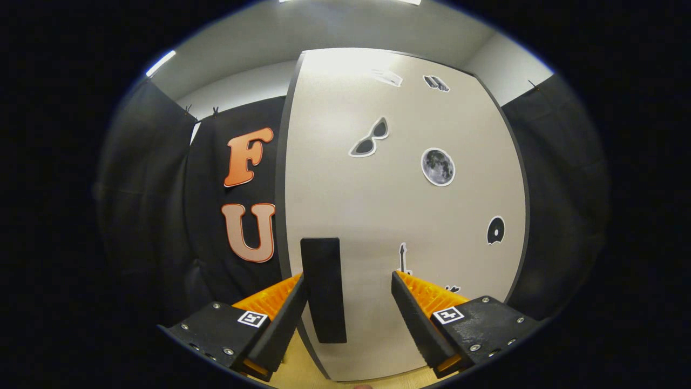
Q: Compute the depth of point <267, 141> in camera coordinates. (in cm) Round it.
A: It's about 69 centimeters away.
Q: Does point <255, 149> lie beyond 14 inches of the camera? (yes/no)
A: Yes.
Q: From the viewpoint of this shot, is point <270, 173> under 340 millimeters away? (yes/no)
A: No.
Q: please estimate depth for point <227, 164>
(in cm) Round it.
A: It's about 68 centimeters away.
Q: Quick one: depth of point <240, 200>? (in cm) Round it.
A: Approximately 67 centimeters.
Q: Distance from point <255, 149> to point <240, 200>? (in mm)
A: They're about 268 millimeters apart.
